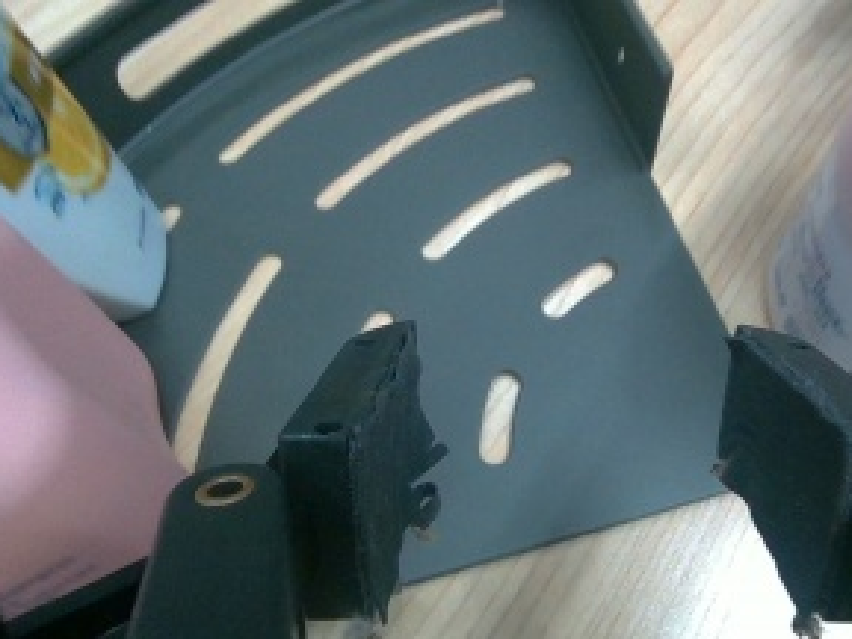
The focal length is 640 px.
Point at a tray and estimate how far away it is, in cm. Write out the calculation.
Pixel: (616, 365)
Edge pixels: (138, 320), (665, 209)
Apparent span = √((665 − 138)² + (320 − 209)²) = 539 px
True span ≈ 15.8 cm
Distance from the camera = focal length × true span ÷ apparent span = 640 × 15.8 ÷ 539 = 18.8 cm
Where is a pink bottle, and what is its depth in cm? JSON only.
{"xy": [34, 468], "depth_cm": 9.6}
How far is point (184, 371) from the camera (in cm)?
17.4
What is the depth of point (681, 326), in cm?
17.7
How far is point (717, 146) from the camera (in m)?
0.210
